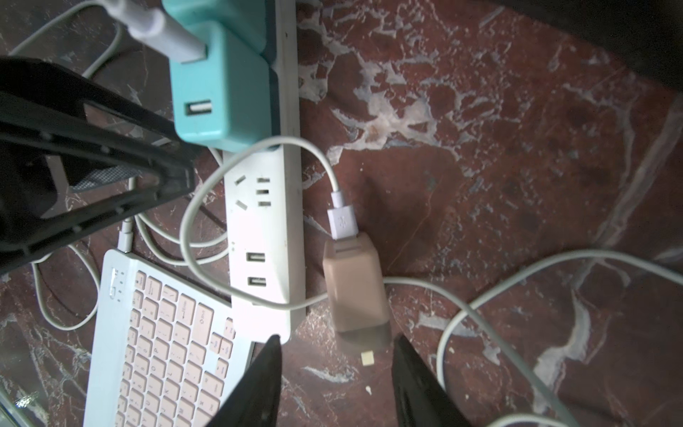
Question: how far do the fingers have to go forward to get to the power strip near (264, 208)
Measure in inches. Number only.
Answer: 2.5

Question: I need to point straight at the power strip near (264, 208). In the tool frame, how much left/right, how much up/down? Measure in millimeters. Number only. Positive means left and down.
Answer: [+42, -26]

